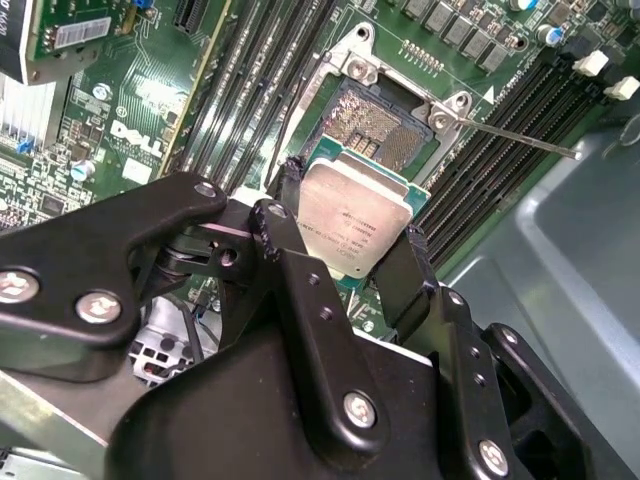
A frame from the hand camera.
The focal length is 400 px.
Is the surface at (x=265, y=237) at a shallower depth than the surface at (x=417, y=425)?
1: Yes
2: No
2: No

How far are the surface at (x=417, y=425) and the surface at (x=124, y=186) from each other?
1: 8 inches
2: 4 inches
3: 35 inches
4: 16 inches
1: 8 inches

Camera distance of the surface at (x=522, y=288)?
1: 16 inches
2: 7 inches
2: 7 inches

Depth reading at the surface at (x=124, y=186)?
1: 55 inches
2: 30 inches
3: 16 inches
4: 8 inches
4: 8 inches

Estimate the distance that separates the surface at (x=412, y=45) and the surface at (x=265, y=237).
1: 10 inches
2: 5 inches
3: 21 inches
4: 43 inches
2: 5 inches

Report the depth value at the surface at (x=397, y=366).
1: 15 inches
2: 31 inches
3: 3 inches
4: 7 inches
3: 3 inches

